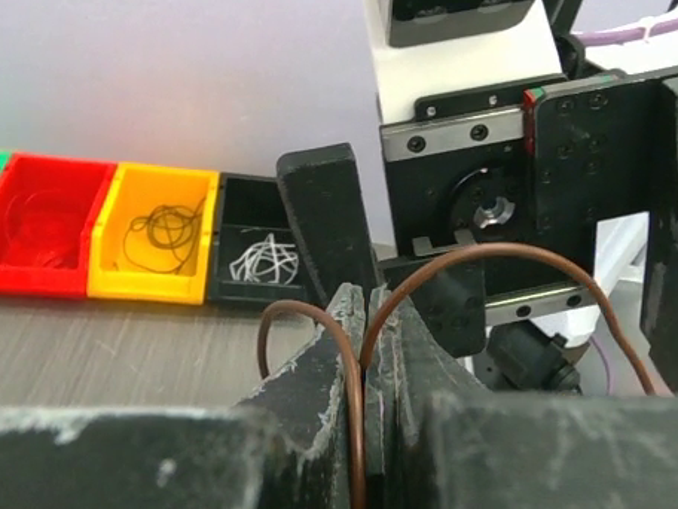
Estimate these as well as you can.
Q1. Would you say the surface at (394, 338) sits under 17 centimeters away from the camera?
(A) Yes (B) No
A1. A

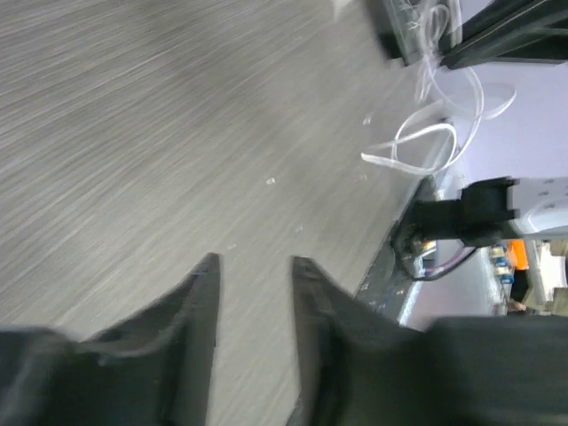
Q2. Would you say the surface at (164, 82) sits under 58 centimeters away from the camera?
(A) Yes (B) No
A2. A

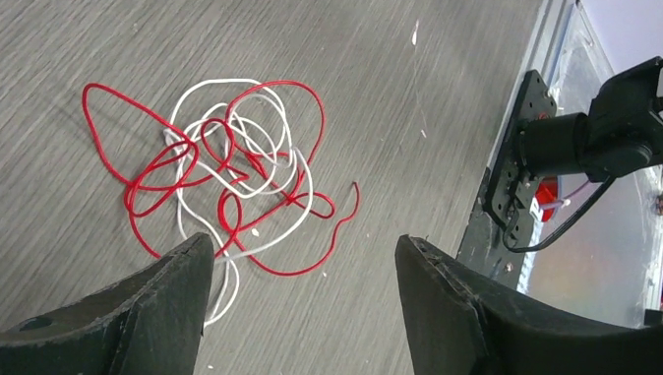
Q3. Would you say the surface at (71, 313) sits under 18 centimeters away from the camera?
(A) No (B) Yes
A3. B

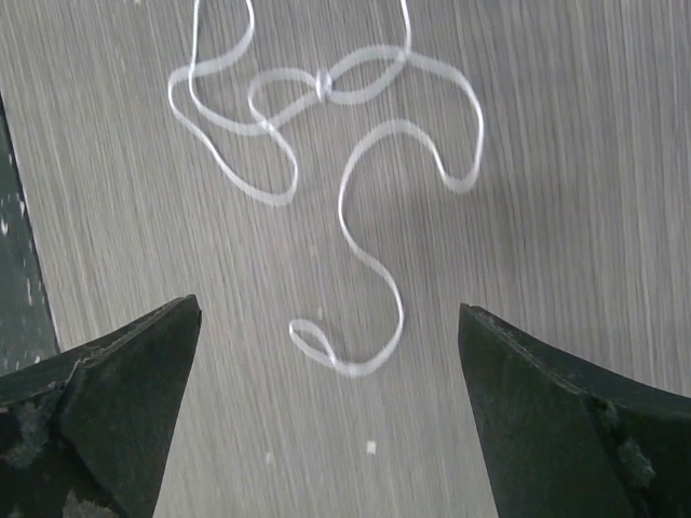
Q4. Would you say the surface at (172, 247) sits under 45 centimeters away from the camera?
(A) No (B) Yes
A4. B

